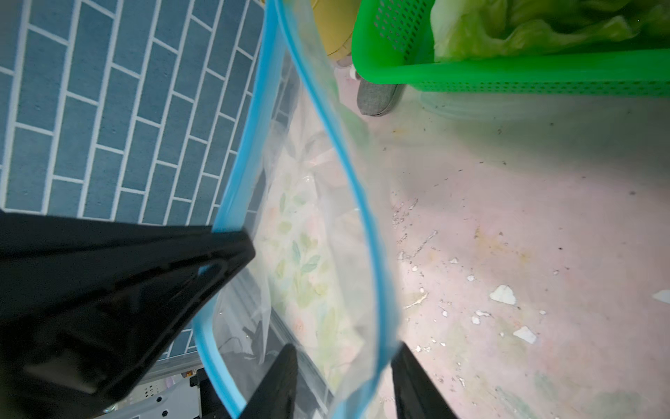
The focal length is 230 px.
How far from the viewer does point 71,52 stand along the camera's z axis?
0.344 meters

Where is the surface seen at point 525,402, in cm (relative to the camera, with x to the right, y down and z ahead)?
(17.3, 15.9, 21.6)

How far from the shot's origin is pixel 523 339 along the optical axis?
22.2 centimetres

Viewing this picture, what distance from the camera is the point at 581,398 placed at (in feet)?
0.636

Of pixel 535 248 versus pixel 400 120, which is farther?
pixel 400 120

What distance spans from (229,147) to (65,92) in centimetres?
24.5

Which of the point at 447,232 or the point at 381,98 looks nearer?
the point at 447,232

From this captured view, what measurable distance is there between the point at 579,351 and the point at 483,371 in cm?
8.1

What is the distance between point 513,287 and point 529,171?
10.9 cm

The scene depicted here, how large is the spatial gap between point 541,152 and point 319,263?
0.321 metres

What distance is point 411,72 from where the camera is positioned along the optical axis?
0.745ft

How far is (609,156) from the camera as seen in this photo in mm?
200

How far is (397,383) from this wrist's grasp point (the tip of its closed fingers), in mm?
24

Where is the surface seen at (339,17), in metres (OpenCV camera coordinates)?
(0.002, -0.271, 0.341)

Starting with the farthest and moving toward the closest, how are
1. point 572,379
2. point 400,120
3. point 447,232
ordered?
point 400,120, point 447,232, point 572,379

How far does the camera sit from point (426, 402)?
0.064m

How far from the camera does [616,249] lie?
0.628 ft

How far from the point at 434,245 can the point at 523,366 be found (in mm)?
132

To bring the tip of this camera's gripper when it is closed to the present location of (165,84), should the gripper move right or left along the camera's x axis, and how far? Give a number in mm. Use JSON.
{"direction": "left", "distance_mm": 312}

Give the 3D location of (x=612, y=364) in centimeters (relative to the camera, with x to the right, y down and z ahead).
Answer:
(21.8, 10.8, 18.5)

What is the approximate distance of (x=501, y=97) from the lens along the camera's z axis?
0.854 feet

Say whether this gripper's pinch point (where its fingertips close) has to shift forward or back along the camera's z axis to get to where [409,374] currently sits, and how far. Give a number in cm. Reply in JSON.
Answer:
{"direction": "back", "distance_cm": 2.1}

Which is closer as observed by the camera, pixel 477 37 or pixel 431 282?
pixel 477 37

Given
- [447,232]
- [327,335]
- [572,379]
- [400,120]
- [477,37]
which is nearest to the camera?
[477,37]

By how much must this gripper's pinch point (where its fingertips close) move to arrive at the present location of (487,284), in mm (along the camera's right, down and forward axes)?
(156, 15, 152)

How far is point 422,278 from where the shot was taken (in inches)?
11.55

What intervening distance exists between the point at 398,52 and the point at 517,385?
1.237 ft
